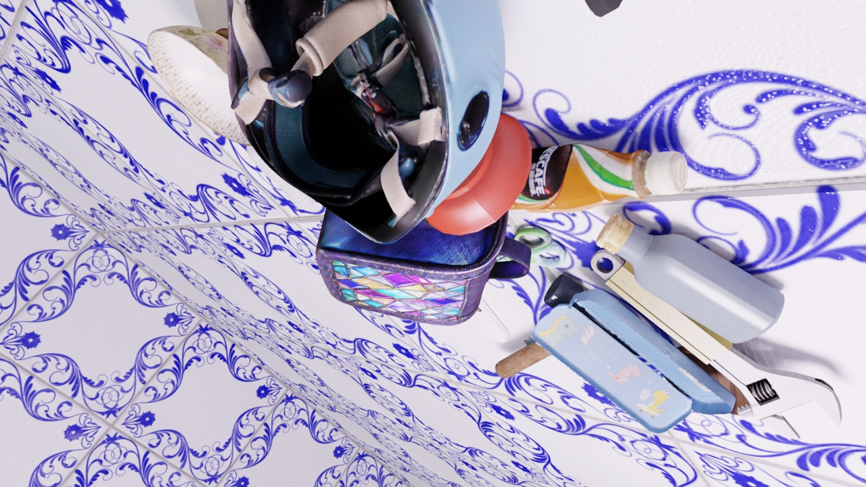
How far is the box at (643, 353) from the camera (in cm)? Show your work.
Opposite edges: (575, 294), (728, 414)
Physical span ≈ 21.8 cm
Apparent span = √((728 − 575)² + (414 − 294)²) = 194 px
Focal length ≈ 620 px
Distance from the camera = focal length × physical span ÷ apparent span = 620 × 21.8 ÷ 194 = 69.7 cm
